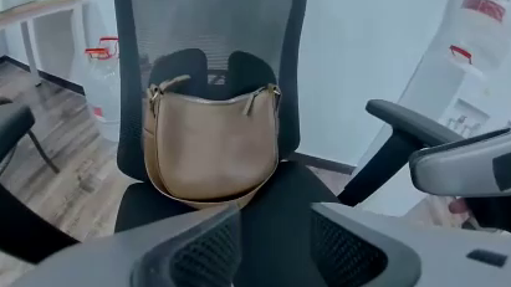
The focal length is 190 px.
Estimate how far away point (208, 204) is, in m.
0.354
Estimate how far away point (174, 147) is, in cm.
32.8
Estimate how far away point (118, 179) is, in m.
0.717
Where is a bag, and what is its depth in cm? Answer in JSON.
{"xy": [209, 152], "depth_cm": 36.1}
